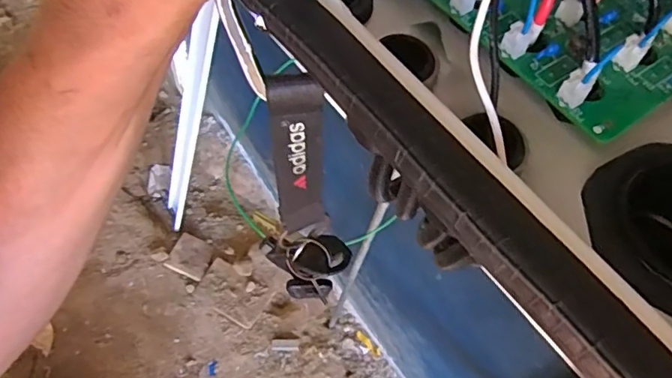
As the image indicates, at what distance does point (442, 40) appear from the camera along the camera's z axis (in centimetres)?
22.2

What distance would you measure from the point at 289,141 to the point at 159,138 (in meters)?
1.650

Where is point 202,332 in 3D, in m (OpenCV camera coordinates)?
(-0.359, 0.387, 1.476)

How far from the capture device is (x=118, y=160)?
224mm

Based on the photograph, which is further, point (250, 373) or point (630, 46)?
point (250, 373)

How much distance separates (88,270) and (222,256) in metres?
0.366

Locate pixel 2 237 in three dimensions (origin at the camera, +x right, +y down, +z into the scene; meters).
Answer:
(-0.137, 0.020, 0.225)

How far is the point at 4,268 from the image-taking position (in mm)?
236

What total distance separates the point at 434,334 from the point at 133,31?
1.105 meters

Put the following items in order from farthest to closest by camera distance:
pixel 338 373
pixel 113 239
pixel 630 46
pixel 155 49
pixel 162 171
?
pixel 162 171 > pixel 113 239 > pixel 338 373 > pixel 630 46 > pixel 155 49

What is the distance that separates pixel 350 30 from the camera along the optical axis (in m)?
0.172

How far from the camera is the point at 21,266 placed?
23.7cm

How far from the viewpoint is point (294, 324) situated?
4.871ft

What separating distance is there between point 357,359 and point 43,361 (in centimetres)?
79.9

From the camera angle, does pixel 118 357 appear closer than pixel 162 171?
Yes

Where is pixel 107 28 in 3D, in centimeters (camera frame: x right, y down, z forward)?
(-6.7, -4.7, 16.1)

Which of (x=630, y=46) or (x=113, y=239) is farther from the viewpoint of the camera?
(x=113, y=239)

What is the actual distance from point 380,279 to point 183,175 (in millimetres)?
658

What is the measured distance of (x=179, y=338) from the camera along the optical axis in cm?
146.6

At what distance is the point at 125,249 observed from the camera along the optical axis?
1.567 m

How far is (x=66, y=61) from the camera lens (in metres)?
0.169

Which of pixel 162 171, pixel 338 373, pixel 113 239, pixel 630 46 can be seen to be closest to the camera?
pixel 630 46

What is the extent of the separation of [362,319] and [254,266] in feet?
1.144
